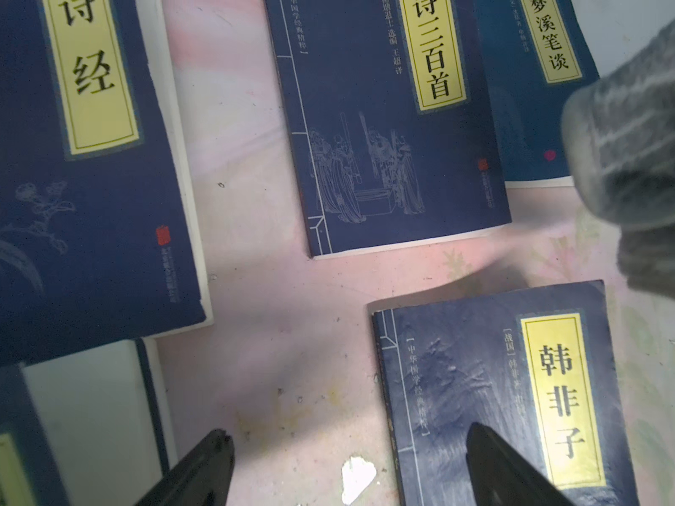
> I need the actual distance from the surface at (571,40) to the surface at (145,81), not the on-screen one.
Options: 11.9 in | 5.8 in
11.9 in
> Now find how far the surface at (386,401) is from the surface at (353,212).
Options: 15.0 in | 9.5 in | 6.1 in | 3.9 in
3.9 in
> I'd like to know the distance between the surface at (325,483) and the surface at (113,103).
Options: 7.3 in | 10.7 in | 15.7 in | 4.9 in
7.3 in
